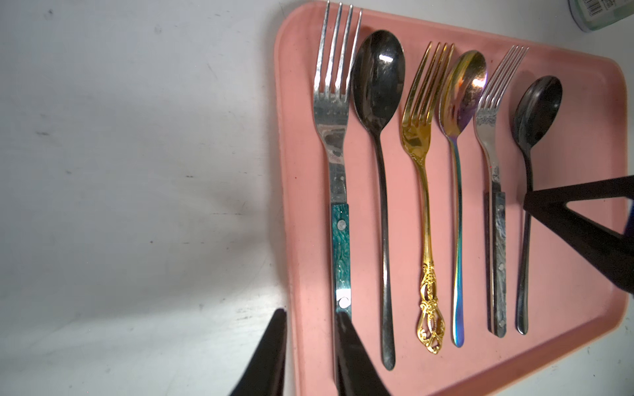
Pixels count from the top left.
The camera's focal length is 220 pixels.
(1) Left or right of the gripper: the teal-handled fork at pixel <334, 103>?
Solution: right
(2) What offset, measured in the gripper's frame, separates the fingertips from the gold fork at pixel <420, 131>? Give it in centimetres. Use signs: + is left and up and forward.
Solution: [-7.9, 5.3, 10.2]
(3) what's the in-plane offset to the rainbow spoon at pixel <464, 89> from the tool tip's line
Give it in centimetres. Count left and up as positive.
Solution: [-10.9, 7.8]
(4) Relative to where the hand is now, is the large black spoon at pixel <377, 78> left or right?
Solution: right
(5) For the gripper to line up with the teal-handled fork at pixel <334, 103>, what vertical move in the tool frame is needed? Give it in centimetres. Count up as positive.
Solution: 7.2
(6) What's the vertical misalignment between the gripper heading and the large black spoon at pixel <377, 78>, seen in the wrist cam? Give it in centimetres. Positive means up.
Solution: 8.5
